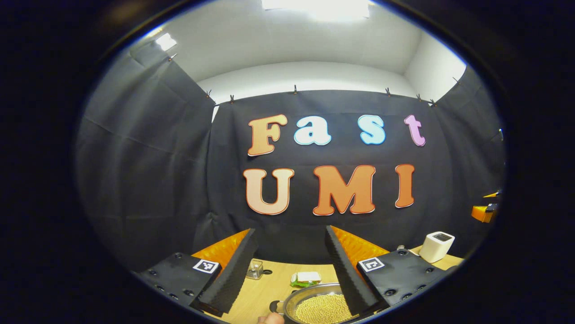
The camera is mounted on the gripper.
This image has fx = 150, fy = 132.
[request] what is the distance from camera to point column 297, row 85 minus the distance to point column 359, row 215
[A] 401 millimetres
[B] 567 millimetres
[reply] [A]
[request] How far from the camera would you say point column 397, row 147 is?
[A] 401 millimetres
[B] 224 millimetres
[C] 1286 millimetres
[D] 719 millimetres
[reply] [D]
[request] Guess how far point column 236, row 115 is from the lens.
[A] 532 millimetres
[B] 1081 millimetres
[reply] [B]
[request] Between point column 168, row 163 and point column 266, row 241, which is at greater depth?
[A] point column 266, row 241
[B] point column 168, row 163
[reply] [A]
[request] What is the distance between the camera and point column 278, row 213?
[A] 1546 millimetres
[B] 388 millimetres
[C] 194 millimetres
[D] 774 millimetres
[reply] [D]
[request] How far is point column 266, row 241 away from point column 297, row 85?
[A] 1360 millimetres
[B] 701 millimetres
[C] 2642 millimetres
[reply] [A]
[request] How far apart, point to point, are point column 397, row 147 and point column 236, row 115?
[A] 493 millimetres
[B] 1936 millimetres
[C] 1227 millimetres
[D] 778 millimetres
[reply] [C]
